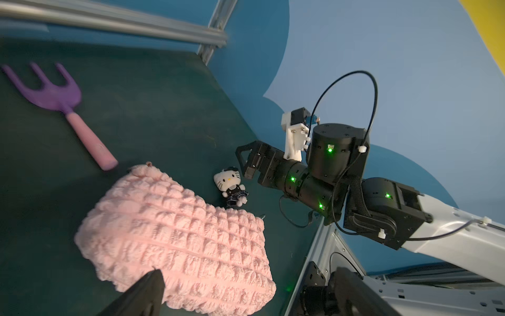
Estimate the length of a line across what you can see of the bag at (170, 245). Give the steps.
Physical size ≈ 25.3 cm
Opposite edges: (94, 207), (273, 296)
Apparent size = √((273 − 94)² + (296 − 207)²) = 200 px
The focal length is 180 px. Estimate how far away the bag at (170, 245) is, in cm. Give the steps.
Depth = focal length × physical size / apparent size = 180 × 25.3 / 200 = 22.8 cm
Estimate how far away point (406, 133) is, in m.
0.446
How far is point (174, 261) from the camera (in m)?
0.197
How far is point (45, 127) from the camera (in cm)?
27.7
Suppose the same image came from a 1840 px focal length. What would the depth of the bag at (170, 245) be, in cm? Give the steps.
Depth = focal length × physical size / apparent size = 1840 × 25.3 / 200 = 232.8 cm
